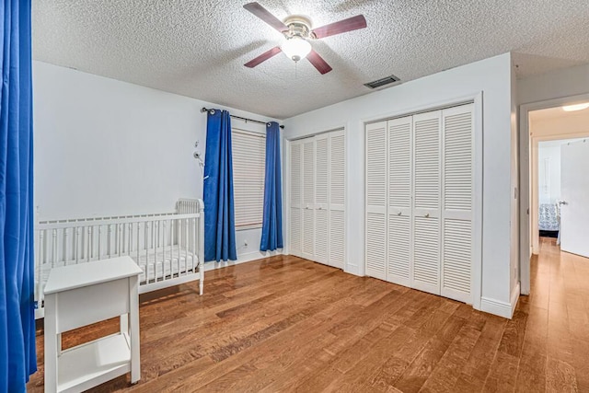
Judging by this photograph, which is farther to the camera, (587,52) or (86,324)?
(587,52)

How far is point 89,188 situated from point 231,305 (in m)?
1.92

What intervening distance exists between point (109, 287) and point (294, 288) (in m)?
1.89

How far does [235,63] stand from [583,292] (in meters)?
4.33

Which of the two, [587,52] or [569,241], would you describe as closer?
[587,52]

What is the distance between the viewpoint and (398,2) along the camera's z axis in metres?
1.67

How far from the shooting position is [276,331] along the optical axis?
2076 mm

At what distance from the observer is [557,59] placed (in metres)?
2.35

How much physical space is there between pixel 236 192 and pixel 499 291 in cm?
326

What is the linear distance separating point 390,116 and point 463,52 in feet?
2.99

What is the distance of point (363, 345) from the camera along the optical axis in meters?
1.89

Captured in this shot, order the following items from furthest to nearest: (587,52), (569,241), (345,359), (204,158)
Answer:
(569,241) > (204,158) > (587,52) > (345,359)

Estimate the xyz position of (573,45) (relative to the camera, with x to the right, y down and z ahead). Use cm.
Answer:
(226, -122, 212)

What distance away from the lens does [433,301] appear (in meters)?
2.62

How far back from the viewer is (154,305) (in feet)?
8.36

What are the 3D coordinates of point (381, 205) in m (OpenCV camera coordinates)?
(1.07, 0.11, 3.21)

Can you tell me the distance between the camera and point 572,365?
5.46 ft

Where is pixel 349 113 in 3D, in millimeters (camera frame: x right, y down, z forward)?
(728, -1101, 3484)

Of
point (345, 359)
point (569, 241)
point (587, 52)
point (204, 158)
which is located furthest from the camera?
point (569, 241)

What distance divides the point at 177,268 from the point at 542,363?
2973 mm

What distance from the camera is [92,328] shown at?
6.98 feet

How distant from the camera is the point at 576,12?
172 cm

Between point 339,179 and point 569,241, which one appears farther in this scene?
point 569,241
